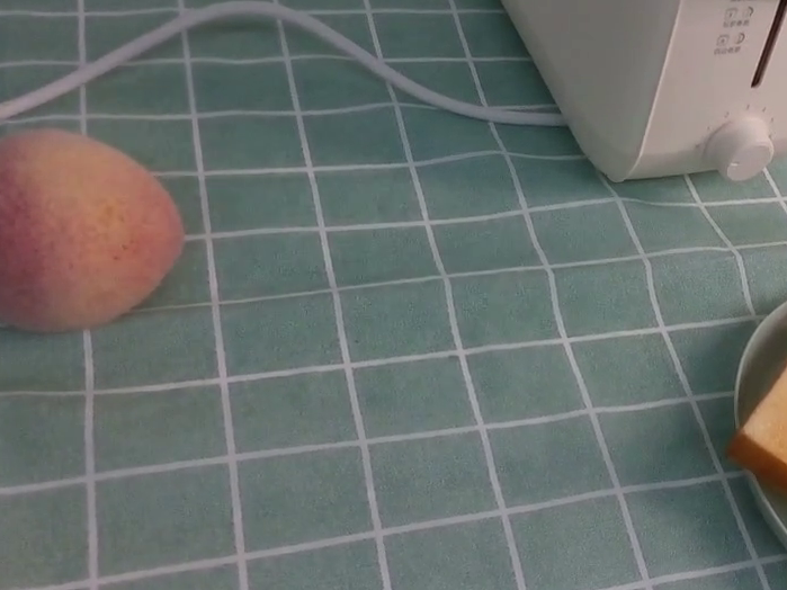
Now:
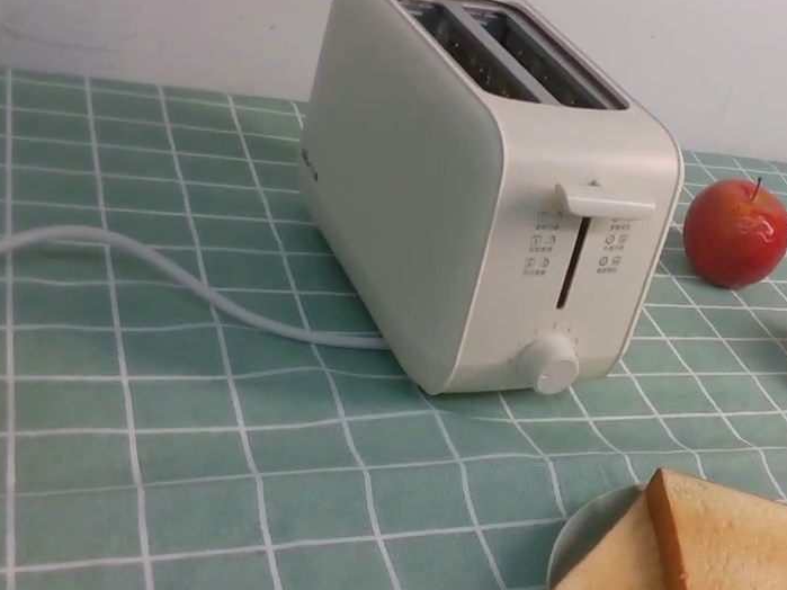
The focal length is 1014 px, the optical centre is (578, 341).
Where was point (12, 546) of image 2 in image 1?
[223, 356]
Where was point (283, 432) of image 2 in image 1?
[467, 226]
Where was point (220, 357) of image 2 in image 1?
[400, 142]
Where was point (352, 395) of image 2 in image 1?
[533, 182]
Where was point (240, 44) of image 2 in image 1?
out of view
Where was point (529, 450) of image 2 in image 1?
[717, 242]
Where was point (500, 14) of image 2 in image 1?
out of view
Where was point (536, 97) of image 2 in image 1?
out of view
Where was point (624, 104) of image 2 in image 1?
out of view
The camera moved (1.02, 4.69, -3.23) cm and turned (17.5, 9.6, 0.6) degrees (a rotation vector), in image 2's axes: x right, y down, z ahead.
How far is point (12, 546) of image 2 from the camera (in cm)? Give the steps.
Same point in image 1: (223, 356)
Lens distortion: small
Corrected for the turn = (223, 356) rotated by (-17.5, -9.6, -0.6) degrees = (-8, 698)
Shift in y = 698 - 546 = 152 px
Pixels from centre = 698 - 341 = 357 px
Depth = (focal length · move down - pixels from centre · move ahead) / shift = (1014 · 4.69 - 357 · (-3.23)) / 152 = (4755.66 - (-1153.11)) / 152 = 5908.77 / 152 = 38.9 cm
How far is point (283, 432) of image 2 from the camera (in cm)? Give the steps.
Same point in image 1: (467, 226)
Lens distortion: small
Corrected for the turn = (467, 226) rotated by (-17.5, -9.6, -0.6) degrees = (287, 543)
Shift in y = 543 - 432 = 111 px
Pixels from centre = 543 - 341 = 202 px
Depth = (focal length · move down - pixels from centre · move ahead) / shift = (1014 · 4.69 - 202 · (-3.23)) / 111 = (4755.66 - (-652.46)) / 111 = 5408.12 / 111 = 48.7 cm
